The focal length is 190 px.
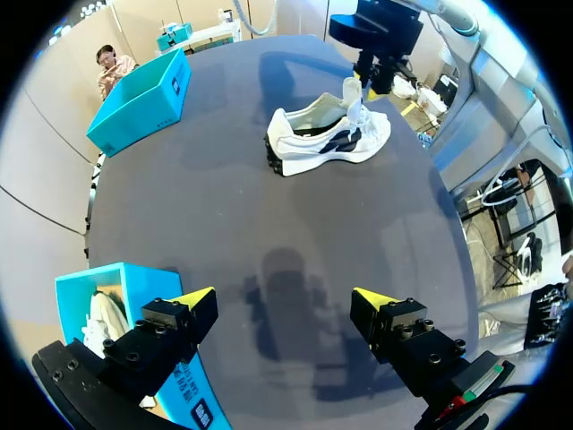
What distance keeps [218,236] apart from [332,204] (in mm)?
214

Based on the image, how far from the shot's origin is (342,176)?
358 millimetres

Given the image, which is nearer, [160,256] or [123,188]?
[160,256]

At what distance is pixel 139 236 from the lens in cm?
31.8

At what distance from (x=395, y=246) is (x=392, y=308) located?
28.8 cm

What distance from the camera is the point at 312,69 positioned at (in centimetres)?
50.6

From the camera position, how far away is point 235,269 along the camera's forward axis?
302mm

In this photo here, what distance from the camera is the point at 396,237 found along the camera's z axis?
12.48 inches

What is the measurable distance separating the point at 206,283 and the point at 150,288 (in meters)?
0.104

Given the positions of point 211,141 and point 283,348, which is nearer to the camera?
point 283,348

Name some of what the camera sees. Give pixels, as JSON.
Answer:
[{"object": "blue shoebox", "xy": [76, 296]}]

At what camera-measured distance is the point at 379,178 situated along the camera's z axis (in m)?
0.357

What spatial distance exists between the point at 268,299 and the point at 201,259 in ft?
0.442

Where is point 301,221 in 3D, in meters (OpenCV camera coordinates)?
(0.028, 0.004, 0.328)

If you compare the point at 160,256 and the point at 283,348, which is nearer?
the point at 283,348

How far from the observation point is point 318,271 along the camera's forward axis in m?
0.300

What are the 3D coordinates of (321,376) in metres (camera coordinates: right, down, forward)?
(0.064, 0.271, 0.239)

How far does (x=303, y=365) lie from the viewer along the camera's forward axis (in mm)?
247
